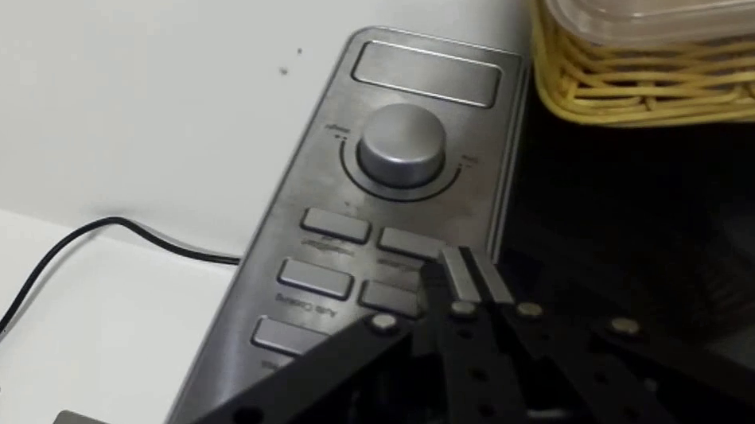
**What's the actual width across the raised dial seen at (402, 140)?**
3.1 centimetres

